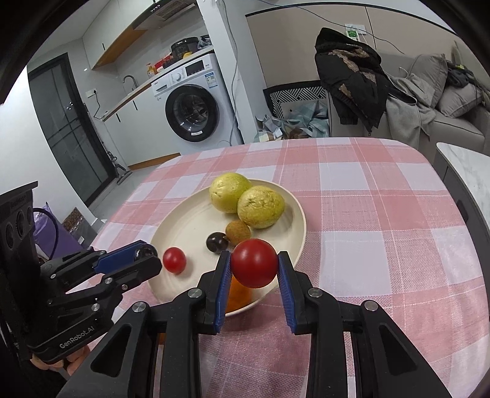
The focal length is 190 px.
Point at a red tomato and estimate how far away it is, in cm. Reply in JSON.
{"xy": [254, 264], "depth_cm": 10.5}
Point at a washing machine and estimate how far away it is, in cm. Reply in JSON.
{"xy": [194, 129], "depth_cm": 133.8}
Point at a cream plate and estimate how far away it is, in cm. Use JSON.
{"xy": [186, 228], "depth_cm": 25.9}
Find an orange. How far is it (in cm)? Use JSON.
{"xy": [240, 294], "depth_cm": 14.0}
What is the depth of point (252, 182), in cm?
26.0
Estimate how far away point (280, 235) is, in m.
0.21
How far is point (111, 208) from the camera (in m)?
1.56
